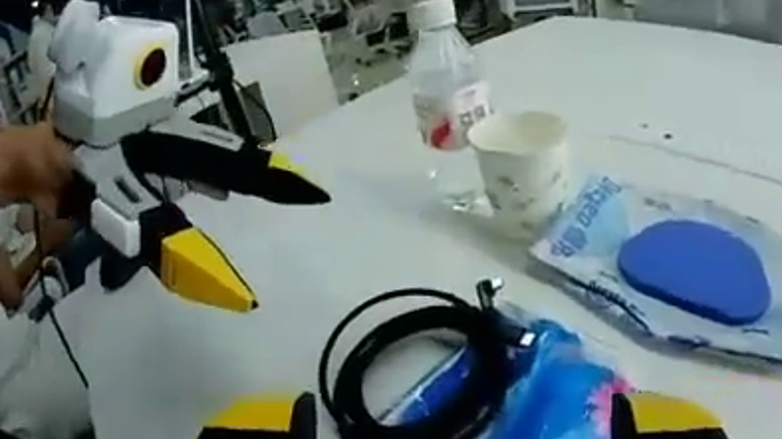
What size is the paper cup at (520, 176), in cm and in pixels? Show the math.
Real size ≈ 9.8 cm
Edge pixels: (516, 114), (525, 239)
Size in pixels = √((525 − 516)² + (239 − 114)²) = 125 px
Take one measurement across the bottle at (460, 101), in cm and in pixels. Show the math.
Real size ≈ 6.0 cm
Edge pixels: (415, 111), (489, 96)
Size in pixels = √((489 − 415)² + (111 − 96)²) = 76 px
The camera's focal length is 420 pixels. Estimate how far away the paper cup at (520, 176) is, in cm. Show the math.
Distance from the camera = focal length × real size ÷ size in pixels = 420 × 9.8 ÷ 125 = 32.9 cm
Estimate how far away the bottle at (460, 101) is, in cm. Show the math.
Distance from the camera = focal length × real size ÷ size in pixels = 420 × 6.0 ÷ 76 = 33.2 cm
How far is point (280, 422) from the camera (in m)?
0.083
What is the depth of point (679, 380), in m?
0.200
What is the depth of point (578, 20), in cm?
98.3
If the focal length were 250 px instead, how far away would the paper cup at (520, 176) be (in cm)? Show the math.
Distance from the camera = focal length × real size ÷ size in pixels = 250 × 9.8 ÷ 125 = 19.6 cm
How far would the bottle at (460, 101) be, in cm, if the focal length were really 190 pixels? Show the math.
Distance from the camera = focal length × real size ÷ size in pixels = 190 × 6.0 ÷ 76 = 15.0 cm
